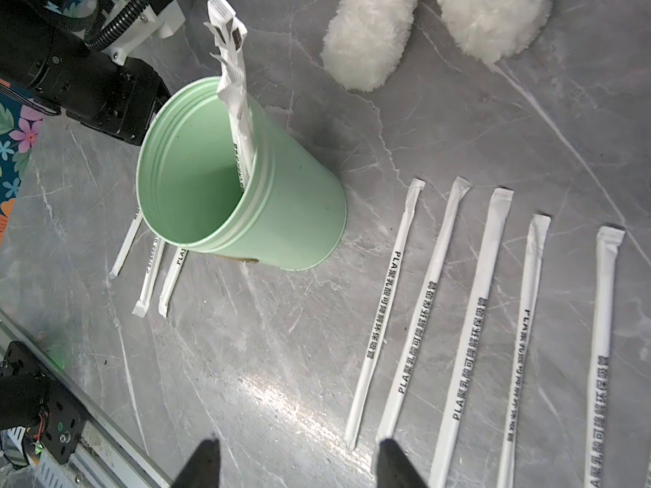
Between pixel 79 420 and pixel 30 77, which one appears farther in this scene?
pixel 79 420

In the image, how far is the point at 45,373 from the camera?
1.561 feet

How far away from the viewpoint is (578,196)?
0.964 feet

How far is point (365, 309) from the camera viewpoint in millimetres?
336

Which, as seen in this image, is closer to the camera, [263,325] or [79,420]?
[263,325]

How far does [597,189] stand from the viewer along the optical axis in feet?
0.954

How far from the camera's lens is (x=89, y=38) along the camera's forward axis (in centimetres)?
28.8

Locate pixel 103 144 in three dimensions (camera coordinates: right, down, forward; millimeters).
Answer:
(-329, -137, 512)

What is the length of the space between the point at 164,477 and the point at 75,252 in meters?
0.318

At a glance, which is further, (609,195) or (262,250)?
(609,195)

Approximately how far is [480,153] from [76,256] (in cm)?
52.6

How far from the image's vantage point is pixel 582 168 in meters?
0.296

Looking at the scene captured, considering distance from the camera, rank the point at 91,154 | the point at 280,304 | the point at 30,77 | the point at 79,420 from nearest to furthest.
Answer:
1. the point at 30,77
2. the point at 280,304
3. the point at 79,420
4. the point at 91,154

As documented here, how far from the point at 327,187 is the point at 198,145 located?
111 mm

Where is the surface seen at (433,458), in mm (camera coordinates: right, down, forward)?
(82, 158, 298)

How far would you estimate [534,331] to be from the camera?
0.289 meters

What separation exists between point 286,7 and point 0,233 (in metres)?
0.658

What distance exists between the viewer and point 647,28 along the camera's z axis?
0.296 meters

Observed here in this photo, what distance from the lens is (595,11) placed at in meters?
0.310

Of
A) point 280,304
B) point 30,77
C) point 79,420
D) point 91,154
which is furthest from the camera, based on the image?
point 91,154

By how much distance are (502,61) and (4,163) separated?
783 mm

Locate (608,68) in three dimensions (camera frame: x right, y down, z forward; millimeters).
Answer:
(207, -121, 301)

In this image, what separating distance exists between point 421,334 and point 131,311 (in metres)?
0.349
